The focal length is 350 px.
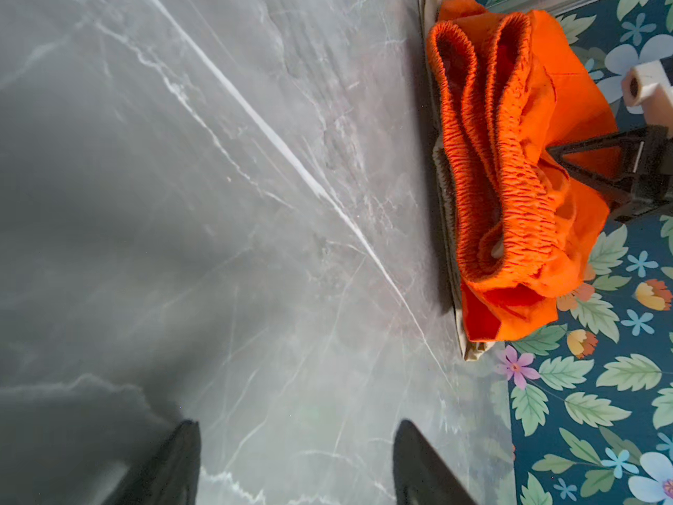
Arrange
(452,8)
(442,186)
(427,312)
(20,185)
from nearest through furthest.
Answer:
(20,185), (427,312), (442,186), (452,8)

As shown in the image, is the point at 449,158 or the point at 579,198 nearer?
the point at 449,158

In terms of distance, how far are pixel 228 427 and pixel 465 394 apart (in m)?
0.267

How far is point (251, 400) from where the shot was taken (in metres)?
0.112

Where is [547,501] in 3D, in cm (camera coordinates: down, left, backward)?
(36.4, -32.7, -60.6)

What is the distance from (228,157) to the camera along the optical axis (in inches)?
4.26

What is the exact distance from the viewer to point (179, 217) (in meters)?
0.093

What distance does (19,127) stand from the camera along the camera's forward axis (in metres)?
0.064

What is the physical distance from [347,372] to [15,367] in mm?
123

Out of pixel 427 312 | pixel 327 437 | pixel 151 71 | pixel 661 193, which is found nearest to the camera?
pixel 151 71

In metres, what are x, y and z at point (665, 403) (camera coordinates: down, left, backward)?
(0.185, -0.433, -0.525)

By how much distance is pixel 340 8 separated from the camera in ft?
0.566

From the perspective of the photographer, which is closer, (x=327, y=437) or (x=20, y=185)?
(x=20, y=185)

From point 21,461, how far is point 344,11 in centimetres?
20.0

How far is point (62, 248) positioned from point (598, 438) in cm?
70.5

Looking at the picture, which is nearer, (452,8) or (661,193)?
(452,8)

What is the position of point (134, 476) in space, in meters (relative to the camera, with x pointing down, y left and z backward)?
(0.049, 0.048, -0.080)

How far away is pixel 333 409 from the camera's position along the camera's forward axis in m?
0.152

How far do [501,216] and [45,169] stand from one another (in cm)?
25.3

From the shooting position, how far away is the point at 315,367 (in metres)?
0.142

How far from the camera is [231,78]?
0.111m

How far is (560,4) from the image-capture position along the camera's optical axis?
0.518m

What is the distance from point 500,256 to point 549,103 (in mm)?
124
